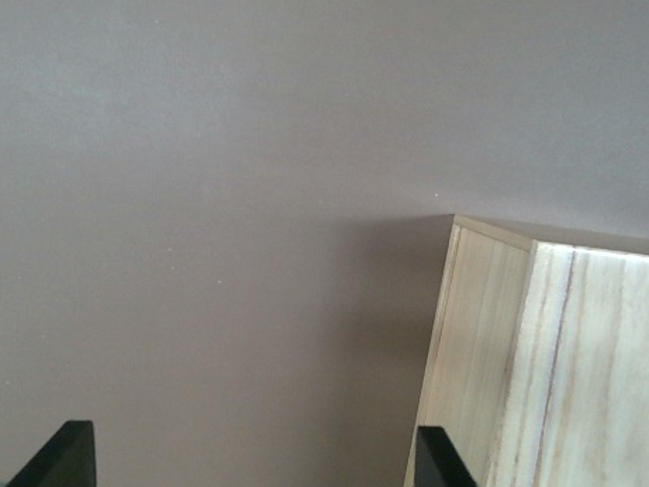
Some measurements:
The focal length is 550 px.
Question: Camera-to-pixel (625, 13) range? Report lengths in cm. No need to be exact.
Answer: 60 cm

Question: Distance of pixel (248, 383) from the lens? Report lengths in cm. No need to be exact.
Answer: 63 cm

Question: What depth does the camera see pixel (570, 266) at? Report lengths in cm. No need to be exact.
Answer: 41 cm

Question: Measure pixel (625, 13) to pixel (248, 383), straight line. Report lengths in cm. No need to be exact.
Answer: 58 cm

